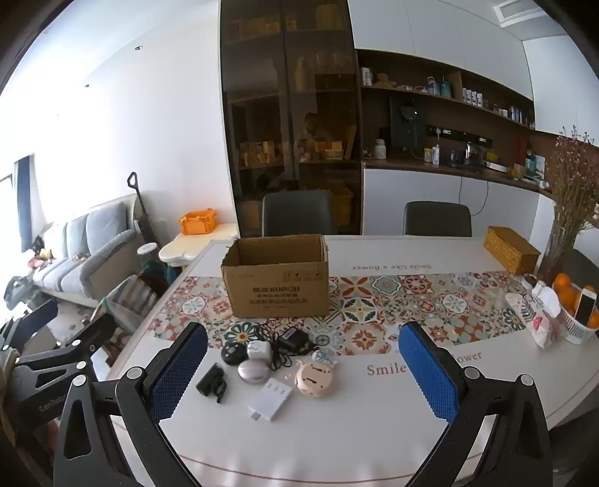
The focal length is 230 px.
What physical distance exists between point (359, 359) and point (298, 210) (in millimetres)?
930

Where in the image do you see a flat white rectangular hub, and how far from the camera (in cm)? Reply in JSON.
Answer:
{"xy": [270, 403], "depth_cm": 33.6}

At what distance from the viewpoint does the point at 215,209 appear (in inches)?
74.20

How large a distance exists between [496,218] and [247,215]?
5.913ft

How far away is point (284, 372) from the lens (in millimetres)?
410

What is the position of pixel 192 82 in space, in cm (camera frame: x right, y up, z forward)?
(-93.5, 147.6, 136.1)

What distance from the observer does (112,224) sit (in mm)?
1728

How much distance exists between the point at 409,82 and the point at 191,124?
1749mm

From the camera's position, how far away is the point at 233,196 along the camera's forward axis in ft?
4.797

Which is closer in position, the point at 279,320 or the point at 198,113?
the point at 279,320

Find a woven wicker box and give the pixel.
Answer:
(511, 248)

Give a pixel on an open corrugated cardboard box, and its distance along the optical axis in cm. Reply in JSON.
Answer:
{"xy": [277, 286], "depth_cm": 49.3}

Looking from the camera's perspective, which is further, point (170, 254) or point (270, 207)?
point (170, 254)

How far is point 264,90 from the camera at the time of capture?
3.709 ft

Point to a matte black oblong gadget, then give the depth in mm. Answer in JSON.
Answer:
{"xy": [211, 381], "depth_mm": 364}

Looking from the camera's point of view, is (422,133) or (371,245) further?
(422,133)

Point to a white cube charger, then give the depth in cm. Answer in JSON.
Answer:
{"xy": [258, 351], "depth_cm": 40.9}

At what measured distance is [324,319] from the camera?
535 mm

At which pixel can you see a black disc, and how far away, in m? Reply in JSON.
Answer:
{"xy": [232, 354], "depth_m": 0.422}

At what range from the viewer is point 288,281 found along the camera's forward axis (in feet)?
1.589

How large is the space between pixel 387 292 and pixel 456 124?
162.9 cm

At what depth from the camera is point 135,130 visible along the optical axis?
154.4 centimetres

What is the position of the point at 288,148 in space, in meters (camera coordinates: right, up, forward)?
(-0.090, 0.694, 1.349)
